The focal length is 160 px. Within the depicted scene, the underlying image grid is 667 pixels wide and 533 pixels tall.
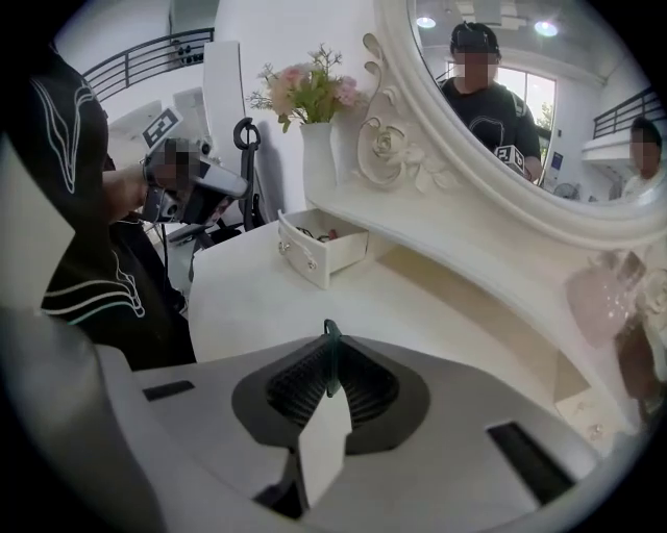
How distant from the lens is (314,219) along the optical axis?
1.107 ft

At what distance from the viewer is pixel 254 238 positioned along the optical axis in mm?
369

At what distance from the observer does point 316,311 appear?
0.700 feet

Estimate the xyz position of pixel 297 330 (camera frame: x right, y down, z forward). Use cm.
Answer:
(-5.0, 9.0, 19.2)

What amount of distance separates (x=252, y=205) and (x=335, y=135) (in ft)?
2.669

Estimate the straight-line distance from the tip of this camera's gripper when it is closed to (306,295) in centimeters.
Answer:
13.5

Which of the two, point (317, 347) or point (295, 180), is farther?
point (295, 180)

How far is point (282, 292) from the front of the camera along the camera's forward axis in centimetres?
24.2

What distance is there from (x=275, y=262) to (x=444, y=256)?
0.911ft

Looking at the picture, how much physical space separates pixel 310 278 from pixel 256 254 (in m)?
0.152

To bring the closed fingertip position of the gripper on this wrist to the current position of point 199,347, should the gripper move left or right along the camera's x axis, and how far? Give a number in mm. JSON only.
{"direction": "left", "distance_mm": 185}

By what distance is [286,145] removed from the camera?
0.597 meters

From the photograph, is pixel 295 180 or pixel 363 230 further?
pixel 295 180

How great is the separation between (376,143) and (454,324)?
1.083 ft

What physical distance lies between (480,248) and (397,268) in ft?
0.456

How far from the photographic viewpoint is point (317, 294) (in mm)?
237

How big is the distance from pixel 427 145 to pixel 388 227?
163 millimetres

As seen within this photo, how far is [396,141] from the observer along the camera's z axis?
21.6cm

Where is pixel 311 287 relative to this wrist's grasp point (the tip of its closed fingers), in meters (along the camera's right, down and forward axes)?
(-0.032, -0.012, 0.140)

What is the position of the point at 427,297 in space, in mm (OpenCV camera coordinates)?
(144, 56, 223)

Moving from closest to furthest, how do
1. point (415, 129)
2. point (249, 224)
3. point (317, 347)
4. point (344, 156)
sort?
1. point (317, 347)
2. point (415, 129)
3. point (344, 156)
4. point (249, 224)

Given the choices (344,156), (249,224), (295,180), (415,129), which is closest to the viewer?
(415,129)

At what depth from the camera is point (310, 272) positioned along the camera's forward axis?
0.239m

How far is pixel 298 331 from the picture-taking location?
19.1 cm

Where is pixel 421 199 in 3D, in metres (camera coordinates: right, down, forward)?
(0.152, -0.111, 0.248)

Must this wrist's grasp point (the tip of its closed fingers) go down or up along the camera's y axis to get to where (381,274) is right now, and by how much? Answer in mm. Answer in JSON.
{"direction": "up", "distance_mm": 32}
